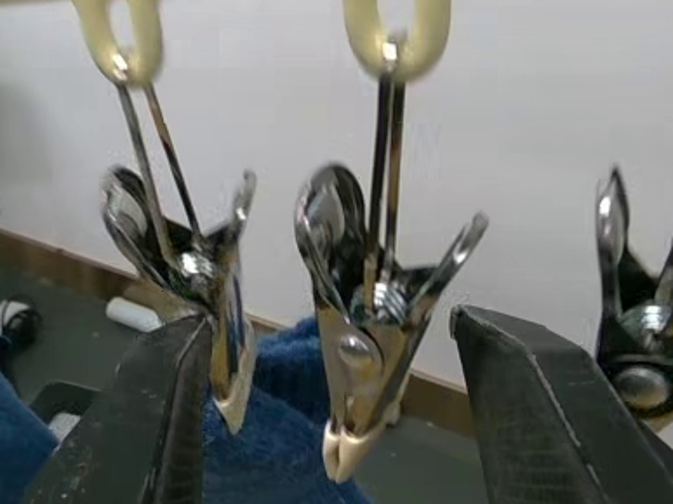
Tell me the distance from the viewpoint to the spot at x=510, y=358. Answer in cm. Answer in JSON.
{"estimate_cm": 8.7}
Identify whichever of the spot at x=327, y=178 and the spot at x=112, y=461 lies farther from the camera. Answer in JSON.
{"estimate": "spot at x=327, y=178"}
How much distance separates the camera from the spot at x=536, y=388 (cm)? Answer in JSON.
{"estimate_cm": 7.9}
Tell me how far into the scene the spot at x=193, y=315 sits, measured from the camera. Answer in cm. Answer in JSON.
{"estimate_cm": 9.4}
Estimate the distance from the camera to the spot at x=199, y=423. Answer in cm. Answer in JSON.
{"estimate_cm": 8.3}
Compute the depth of the spot at x=145, y=437 in camera coordinates. Answer in cm. Answer in JSON.
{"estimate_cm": 6.8}
